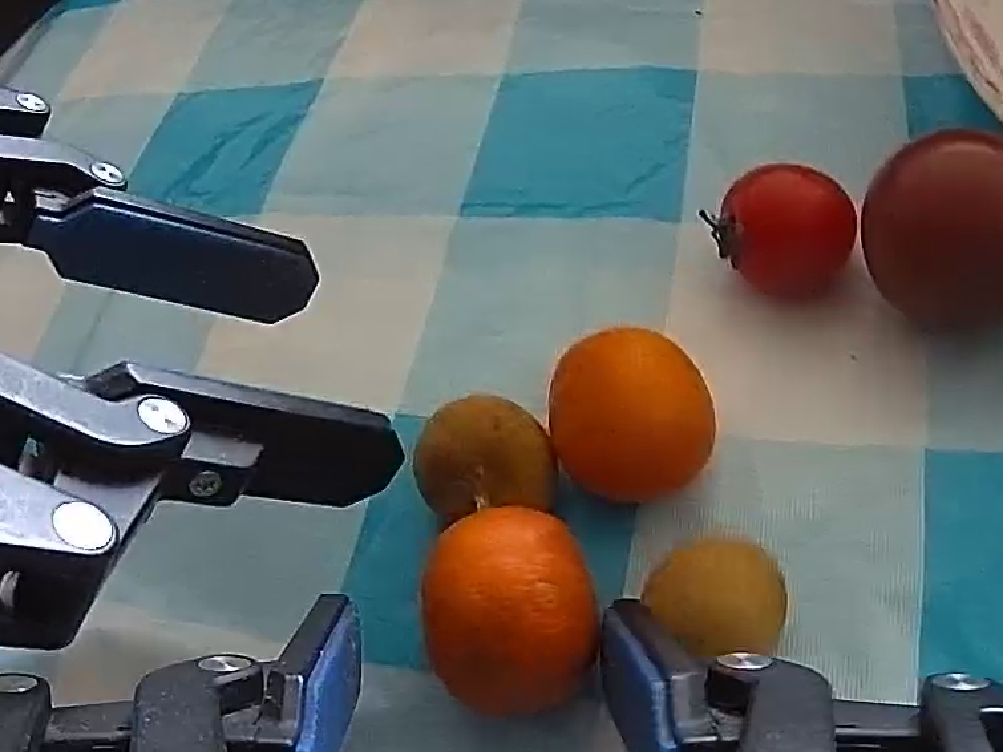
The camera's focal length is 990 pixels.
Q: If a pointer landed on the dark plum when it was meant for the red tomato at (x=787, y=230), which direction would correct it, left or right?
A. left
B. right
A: A
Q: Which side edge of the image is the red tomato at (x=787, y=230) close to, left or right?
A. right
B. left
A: A
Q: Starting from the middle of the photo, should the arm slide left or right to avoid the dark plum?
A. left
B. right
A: A
